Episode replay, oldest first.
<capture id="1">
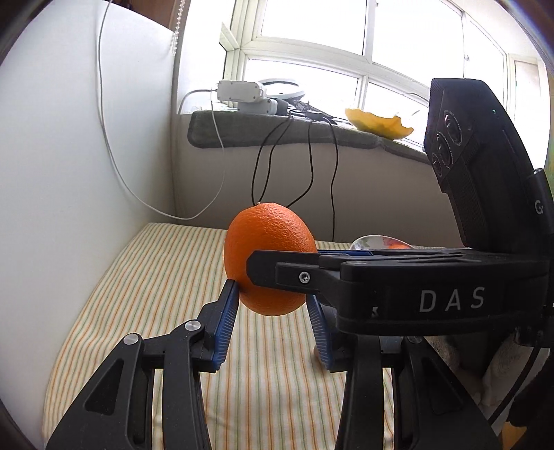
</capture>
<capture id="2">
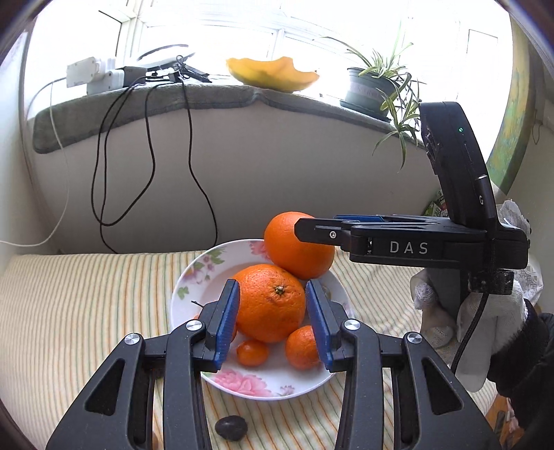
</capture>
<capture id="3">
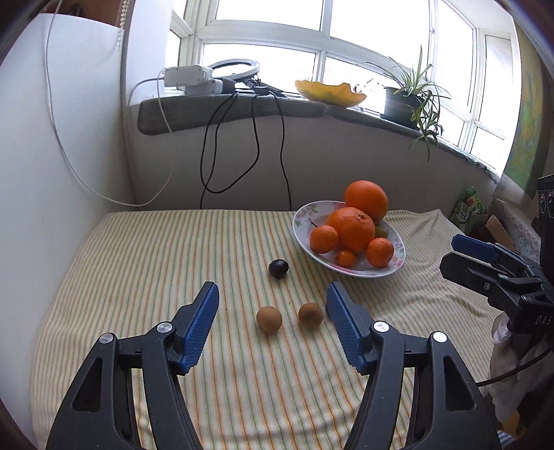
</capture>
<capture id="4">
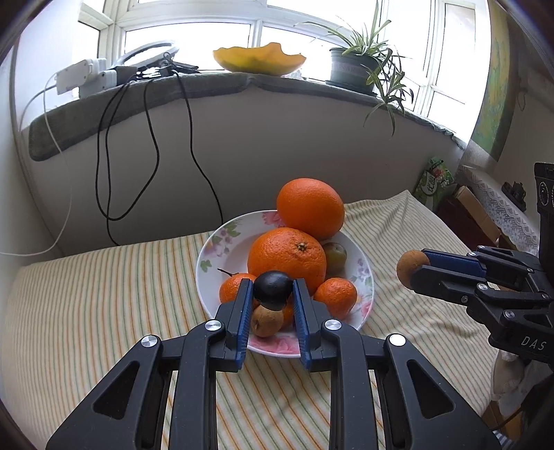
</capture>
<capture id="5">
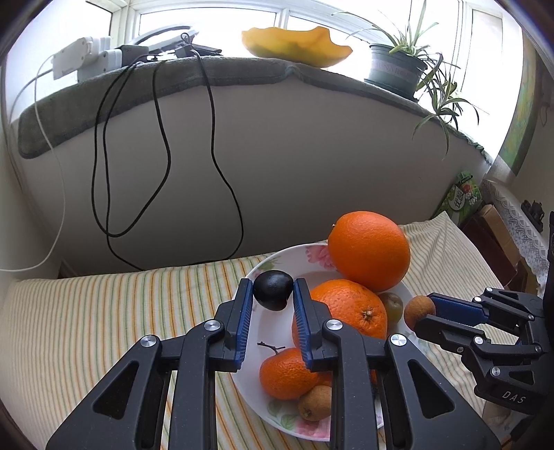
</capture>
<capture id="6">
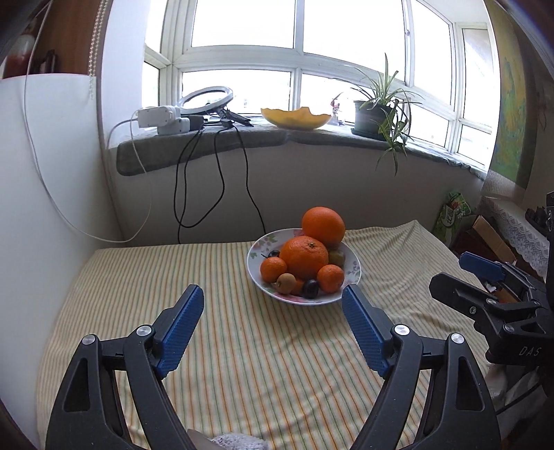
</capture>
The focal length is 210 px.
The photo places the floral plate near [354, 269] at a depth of 31 cm.
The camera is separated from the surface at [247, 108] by 109 cm.
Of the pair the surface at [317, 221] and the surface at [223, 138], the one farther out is the surface at [223, 138].
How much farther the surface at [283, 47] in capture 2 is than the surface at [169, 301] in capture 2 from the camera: 60 cm.
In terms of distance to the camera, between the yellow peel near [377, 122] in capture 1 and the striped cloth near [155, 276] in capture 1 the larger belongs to the yellow peel.
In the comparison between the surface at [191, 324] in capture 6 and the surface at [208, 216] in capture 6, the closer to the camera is the surface at [191, 324] in capture 6.
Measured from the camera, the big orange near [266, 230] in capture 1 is 12 cm away.
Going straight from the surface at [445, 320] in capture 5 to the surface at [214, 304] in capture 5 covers 19 cm.
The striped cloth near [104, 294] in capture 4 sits 18 cm from the camera.
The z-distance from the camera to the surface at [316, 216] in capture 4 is 21 cm.
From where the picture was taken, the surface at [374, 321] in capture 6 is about 8 cm away.
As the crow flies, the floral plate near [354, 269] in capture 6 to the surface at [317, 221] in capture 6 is 10 cm.
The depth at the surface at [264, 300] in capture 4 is 12 cm.
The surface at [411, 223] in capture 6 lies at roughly 48 cm from the camera.
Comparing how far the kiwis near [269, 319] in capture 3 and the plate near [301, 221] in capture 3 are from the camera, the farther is the plate.
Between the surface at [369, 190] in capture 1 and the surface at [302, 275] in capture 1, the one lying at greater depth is the surface at [369, 190] in capture 1.
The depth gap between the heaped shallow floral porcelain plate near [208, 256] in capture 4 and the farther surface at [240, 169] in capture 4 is 19 cm.
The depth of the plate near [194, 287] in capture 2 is 20 cm.
